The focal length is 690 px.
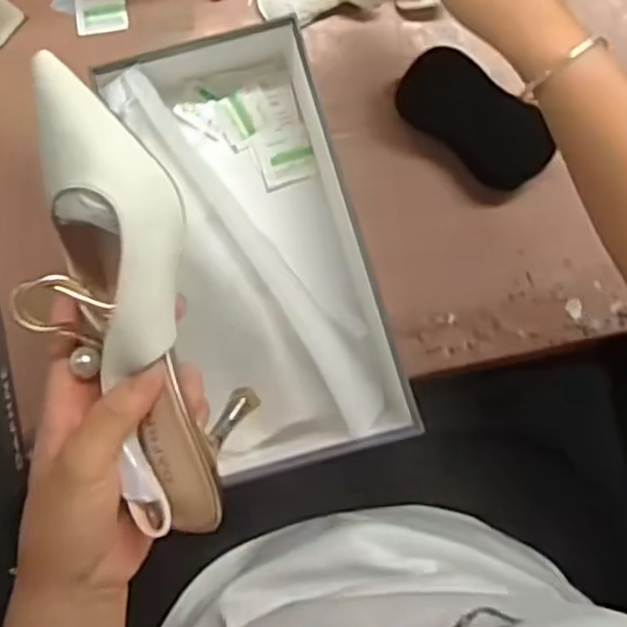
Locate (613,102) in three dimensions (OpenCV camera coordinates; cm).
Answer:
(15.7, -11.6, 38.0)

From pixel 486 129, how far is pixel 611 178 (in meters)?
0.18

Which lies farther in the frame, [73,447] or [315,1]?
[315,1]

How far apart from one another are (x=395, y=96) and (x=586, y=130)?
0.20 metres

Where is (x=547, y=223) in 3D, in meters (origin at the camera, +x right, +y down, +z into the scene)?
(0.180, -0.079, 0.581)

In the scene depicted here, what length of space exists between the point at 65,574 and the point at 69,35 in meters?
0.41

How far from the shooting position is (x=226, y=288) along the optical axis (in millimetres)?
483

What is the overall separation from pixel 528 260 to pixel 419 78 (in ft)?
0.55

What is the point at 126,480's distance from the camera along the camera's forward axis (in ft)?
1.11

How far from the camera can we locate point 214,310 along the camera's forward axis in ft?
1.61

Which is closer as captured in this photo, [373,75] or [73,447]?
[73,447]

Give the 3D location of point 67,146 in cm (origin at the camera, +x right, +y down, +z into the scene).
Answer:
(-11.8, -7.9, 30.7)

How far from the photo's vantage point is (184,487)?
34.4 centimetres

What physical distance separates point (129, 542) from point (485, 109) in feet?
1.34

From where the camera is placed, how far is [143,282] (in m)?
0.32

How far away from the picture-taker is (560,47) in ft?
1.27

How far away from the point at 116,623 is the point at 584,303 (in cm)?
40.9

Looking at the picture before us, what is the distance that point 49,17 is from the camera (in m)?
0.52

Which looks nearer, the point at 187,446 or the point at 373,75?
the point at 187,446

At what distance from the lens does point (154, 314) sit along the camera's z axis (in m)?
0.33

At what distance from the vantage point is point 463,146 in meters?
0.57
